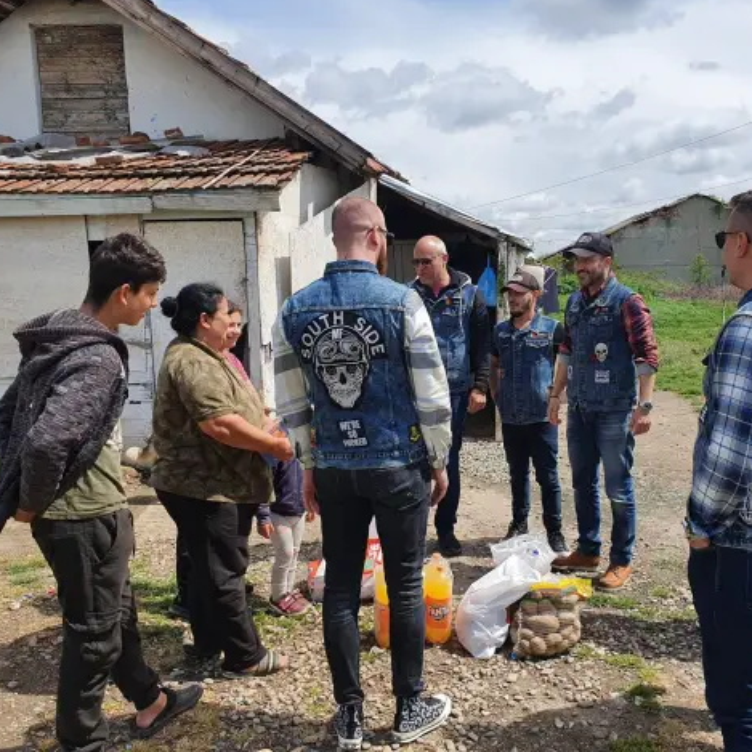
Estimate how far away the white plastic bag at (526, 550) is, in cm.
368.0
